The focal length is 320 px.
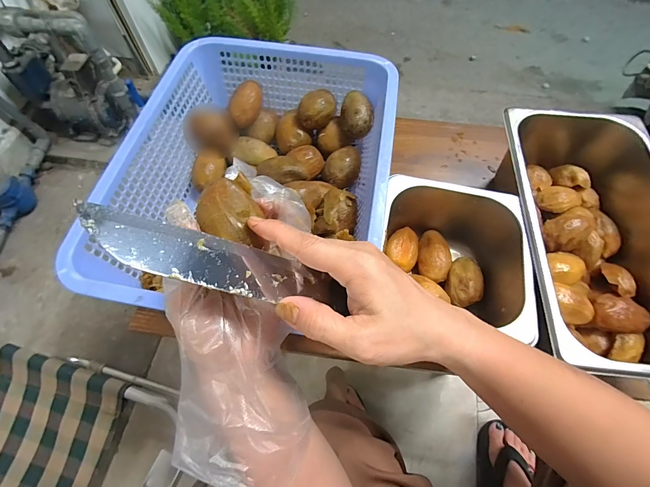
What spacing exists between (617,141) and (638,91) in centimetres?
114.2

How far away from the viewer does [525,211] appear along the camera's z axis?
35.4 centimetres

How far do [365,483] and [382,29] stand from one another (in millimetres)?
2120

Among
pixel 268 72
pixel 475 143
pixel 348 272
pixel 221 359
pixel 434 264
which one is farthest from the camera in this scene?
pixel 475 143

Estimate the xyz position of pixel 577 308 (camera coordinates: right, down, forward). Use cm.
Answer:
(26.9, 6.9, 34.5)

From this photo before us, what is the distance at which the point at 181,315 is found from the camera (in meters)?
0.203

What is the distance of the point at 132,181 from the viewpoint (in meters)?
0.368

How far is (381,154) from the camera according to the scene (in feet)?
1.174

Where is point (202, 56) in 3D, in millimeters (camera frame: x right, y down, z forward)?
(-174, -264, 457)

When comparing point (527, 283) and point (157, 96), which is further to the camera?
point (157, 96)

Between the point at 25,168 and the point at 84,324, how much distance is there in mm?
547

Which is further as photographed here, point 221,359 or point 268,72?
point 268,72

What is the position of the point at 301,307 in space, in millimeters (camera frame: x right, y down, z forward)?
(-14, 38, 190)

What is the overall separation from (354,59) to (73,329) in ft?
3.155

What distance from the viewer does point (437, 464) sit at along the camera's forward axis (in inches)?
28.31

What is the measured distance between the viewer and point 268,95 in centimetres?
50.4

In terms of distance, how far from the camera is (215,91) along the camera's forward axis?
0.497 meters

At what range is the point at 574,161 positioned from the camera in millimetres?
470

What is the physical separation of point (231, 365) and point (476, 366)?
0.158 m

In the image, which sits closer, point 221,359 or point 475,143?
point 221,359

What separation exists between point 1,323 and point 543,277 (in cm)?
126.3

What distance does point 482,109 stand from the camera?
1277mm

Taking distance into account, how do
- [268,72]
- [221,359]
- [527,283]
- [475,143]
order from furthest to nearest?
[475,143] > [268,72] > [527,283] > [221,359]
